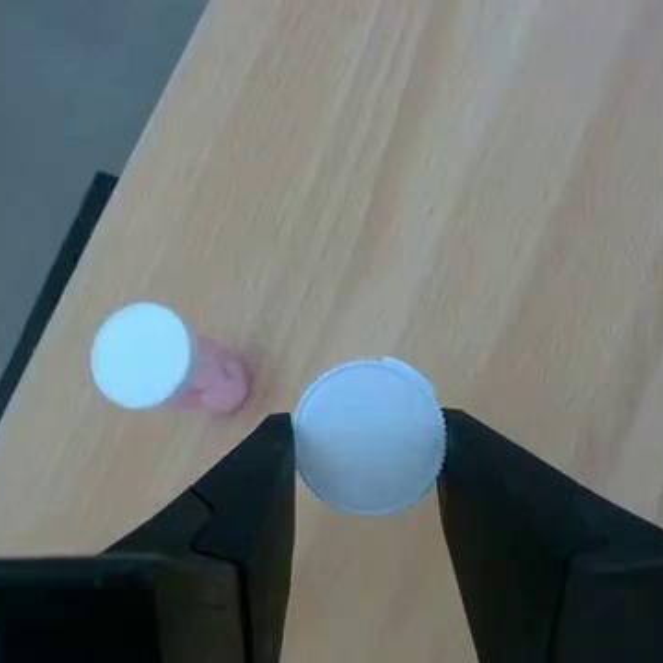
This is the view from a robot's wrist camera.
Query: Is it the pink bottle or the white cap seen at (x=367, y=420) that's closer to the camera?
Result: the white cap
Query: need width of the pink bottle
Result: approximately 0.9 inches
